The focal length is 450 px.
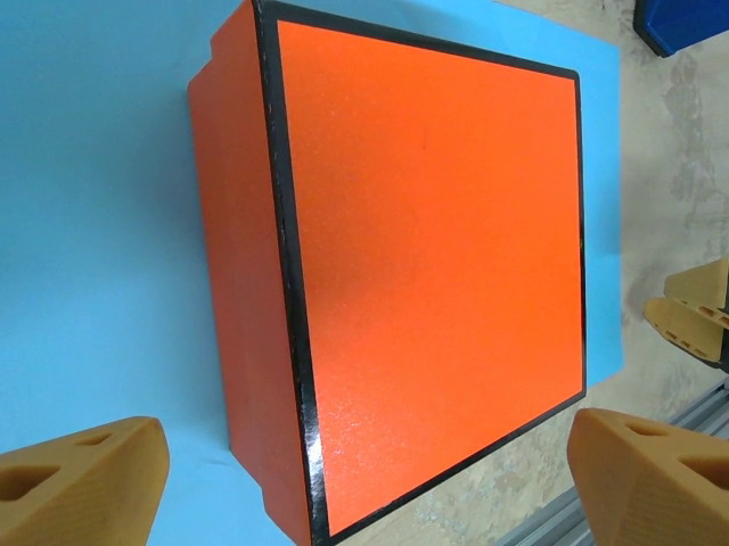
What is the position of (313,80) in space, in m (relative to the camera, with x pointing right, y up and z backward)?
(-0.012, 0.049, -0.115)

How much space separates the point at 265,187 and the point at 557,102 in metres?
0.131

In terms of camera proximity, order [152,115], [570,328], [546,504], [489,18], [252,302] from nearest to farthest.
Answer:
[252,302] → [152,115] → [570,328] → [489,18] → [546,504]

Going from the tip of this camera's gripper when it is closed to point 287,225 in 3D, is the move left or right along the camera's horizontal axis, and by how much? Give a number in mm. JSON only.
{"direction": "left", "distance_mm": 19}

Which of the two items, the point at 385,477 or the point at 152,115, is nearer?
the point at 385,477

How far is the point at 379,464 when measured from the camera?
13.4cm

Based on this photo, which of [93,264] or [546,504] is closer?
[93,264]

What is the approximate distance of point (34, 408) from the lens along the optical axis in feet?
0.460

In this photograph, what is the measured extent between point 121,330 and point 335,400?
0.084 metres

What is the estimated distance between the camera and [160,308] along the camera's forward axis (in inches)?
6.35

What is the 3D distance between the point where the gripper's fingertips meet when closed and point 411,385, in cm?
4.8

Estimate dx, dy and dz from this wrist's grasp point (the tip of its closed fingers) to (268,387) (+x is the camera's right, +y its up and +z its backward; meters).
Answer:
(-0.028, -0.001, -0.038)

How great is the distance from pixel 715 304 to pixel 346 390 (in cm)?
28.5

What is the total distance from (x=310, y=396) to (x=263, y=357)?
0.074 feet

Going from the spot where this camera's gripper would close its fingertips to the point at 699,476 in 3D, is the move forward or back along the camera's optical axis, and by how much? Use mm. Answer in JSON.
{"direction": "back", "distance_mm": 30}

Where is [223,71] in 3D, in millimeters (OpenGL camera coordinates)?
(-39, 58, -128)

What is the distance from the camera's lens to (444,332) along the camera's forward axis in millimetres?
147

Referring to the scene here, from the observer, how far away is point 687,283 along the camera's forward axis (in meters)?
0.305

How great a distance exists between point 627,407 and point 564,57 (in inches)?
12.04

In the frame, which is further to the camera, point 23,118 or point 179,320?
point 179,320

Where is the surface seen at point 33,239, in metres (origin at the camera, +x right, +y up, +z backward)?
(-0.103, 0.010, -0.138)

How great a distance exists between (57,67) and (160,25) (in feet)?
0.123

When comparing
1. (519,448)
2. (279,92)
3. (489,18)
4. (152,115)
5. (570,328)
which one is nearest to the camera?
(279,92)

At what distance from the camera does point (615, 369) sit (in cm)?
38.1

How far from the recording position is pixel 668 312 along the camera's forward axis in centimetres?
36.7

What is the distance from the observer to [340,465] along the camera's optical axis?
0.410ft

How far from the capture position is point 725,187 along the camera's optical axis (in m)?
0.526
